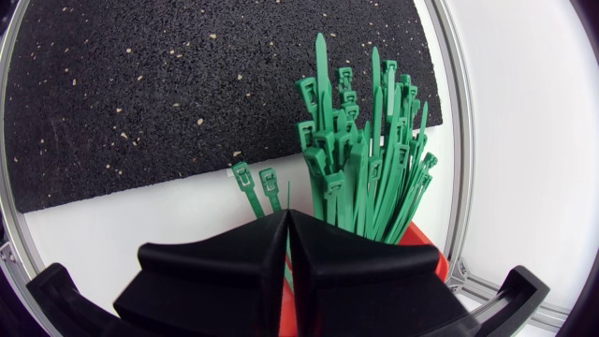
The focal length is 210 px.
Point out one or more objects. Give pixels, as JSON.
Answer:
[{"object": "single green cable tie", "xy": [288, 199]}]

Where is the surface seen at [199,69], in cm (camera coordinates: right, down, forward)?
(-7.0, -6.8, 14.4)

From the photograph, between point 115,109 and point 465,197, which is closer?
point 115,109

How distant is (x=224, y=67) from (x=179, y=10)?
0.233 feet

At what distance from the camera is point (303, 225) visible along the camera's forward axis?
7.9cm

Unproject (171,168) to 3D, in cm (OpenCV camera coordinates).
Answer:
(-9.0, 0.8, 14.3)

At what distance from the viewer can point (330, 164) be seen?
94 millimetres

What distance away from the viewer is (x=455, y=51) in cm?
26.7

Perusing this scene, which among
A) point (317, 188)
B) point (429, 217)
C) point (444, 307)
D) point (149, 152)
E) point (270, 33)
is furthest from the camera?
point (429, 217)

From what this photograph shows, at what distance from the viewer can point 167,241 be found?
0.503 ft

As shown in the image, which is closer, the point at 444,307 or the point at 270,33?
the point at 444,307

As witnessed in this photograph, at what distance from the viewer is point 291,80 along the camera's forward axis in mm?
174

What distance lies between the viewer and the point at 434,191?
0.300 meters

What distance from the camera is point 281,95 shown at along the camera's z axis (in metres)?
0.172

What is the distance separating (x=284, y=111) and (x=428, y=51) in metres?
0.268

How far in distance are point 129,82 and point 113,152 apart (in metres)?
0.055

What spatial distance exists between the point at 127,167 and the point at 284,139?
131 millimetres

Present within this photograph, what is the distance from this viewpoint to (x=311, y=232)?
0.225 feet
